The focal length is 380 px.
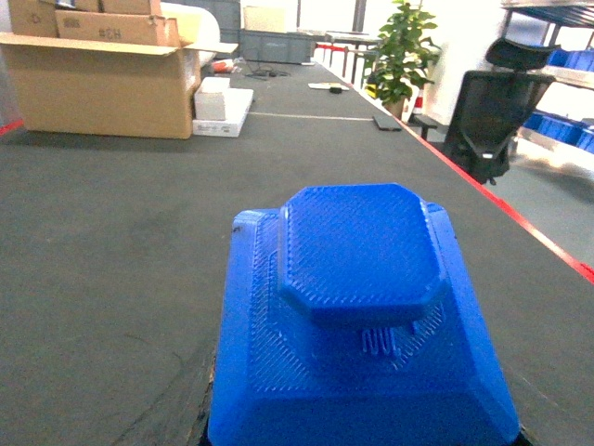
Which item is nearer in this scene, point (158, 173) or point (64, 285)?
point (64, 285)

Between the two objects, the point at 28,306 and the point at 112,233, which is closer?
the point at 28,306

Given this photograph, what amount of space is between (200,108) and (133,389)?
2.992 feet

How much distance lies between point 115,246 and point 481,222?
0.72 metres

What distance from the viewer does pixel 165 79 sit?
1.01 meters

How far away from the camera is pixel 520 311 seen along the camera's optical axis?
21.61 inches

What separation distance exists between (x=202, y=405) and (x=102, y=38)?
3.876ft

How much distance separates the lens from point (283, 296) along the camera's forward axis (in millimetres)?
61

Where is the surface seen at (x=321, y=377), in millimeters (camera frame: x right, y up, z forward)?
(3, -24, 62)

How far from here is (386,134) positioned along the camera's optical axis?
1333mm

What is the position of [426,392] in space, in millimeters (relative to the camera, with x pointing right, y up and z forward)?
(20, -26, 61)

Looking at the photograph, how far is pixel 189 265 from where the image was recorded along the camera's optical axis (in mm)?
588

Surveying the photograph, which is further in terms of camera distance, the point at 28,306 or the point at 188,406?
the point at 28,306

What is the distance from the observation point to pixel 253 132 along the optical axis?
1222 mm

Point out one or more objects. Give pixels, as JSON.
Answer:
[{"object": "cardboard box", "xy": [102, 79]}]

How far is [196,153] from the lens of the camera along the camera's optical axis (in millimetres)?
1019

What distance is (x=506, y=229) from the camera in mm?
780

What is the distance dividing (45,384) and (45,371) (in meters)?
0.02
